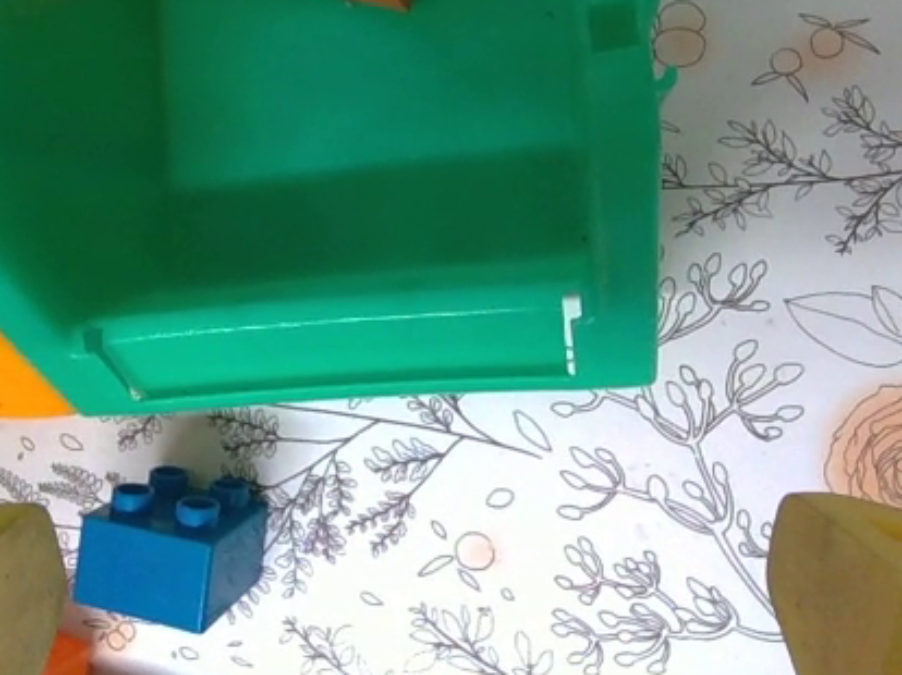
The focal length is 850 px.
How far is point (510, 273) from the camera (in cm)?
15.8
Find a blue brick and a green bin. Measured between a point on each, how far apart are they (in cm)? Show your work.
Blue brick: pixel (171, 549), depth ≈ 17.8 cm
Green bin: pixel (606, 129), depth ≈ 11.7 cm
Gap across the image ≈ 11.3 cm
Depth gap = 17.8 - 11.7 = 6.1 cm
Distance = sqrt(gap across the image^2 + depth gap^2) = sqrt(11.3^2 + 6.1^2) = 12.8 cm
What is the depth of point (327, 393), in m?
0.17
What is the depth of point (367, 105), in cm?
20.1
